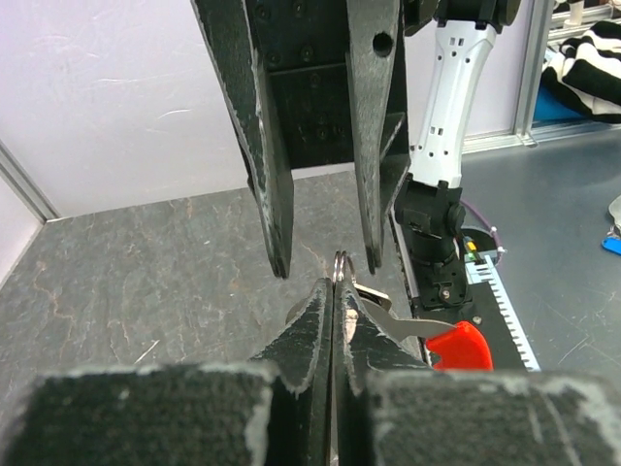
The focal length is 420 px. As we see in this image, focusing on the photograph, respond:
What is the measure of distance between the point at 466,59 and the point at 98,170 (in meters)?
0.74

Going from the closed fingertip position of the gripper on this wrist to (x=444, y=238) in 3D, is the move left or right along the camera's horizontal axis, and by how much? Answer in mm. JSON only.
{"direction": "right", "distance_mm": 177}

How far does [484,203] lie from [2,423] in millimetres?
776

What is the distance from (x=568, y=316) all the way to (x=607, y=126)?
0.49 m

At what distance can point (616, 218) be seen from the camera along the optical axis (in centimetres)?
60.6

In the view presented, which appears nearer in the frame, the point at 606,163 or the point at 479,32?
the point at 479,32

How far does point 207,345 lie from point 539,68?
0.73 meters

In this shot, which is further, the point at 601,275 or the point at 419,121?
the point at 419,121

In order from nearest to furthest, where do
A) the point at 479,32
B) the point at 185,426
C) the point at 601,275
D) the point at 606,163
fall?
1. the point at 185,426
2. the point at 479,32
3. the point at 601,275
4. the point at 606,163

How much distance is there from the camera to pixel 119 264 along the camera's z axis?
2.514 feet

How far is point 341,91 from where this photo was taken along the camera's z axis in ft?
0.61

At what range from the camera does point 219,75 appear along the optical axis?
15.9 centimetres

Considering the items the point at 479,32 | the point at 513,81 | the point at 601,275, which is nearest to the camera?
the point at 479,32

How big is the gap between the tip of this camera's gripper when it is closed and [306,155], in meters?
0.08

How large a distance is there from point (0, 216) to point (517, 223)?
3.108ft

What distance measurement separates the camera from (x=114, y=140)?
839mm

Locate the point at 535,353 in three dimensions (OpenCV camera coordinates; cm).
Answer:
(27.6, 14.8, 49.3)

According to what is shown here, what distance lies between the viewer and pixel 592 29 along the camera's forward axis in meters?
0.82

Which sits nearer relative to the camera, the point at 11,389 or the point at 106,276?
the point at 11,389

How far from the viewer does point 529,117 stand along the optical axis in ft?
2.61

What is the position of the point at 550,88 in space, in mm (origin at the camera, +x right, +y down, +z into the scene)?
(460, -276, 769)

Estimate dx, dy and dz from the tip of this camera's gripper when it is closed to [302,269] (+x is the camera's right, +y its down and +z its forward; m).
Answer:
(-0.020, 0.039, 0.523)

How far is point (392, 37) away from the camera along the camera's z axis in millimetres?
150

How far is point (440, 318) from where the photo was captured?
0.55 meters

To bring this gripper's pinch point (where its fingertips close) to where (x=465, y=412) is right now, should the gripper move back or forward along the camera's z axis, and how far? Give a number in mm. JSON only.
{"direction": "back", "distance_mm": 118}

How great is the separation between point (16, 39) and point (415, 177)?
687mm

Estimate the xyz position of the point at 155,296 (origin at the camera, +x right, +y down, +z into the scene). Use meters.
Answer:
(-0.248, 0.102, 0.692)
